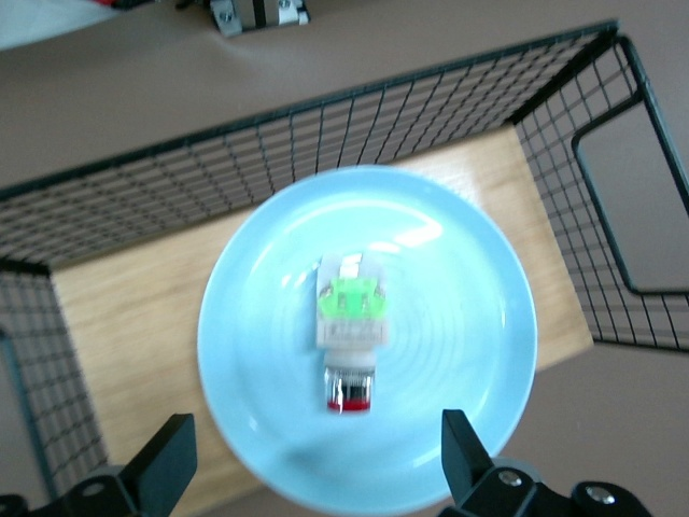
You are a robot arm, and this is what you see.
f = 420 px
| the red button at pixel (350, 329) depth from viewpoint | 21 centimetres. |
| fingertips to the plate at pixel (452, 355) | 11 centimetres. |
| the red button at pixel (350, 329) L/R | Right. |
